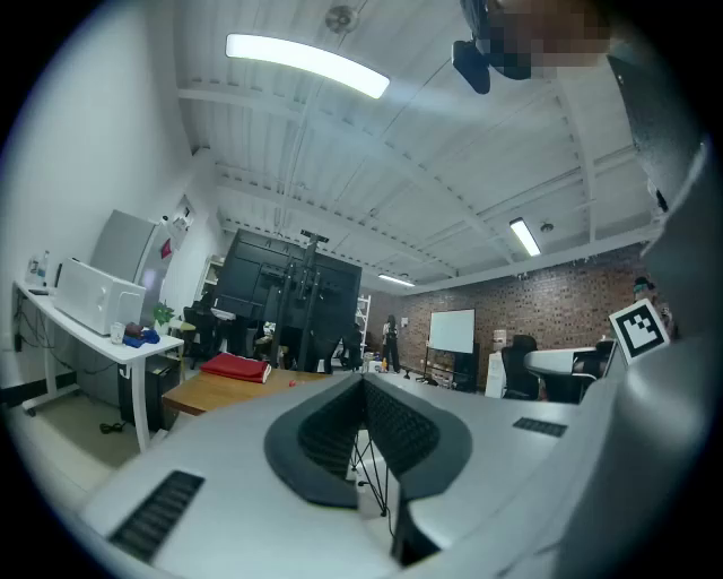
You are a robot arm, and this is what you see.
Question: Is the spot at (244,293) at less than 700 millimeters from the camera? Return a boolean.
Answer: False

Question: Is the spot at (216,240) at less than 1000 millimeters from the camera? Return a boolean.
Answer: False

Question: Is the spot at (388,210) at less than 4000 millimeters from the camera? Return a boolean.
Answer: True

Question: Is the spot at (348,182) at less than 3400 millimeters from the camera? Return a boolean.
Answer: True

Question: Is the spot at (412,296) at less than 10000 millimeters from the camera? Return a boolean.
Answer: True

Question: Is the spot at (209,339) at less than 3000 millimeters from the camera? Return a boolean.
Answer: True

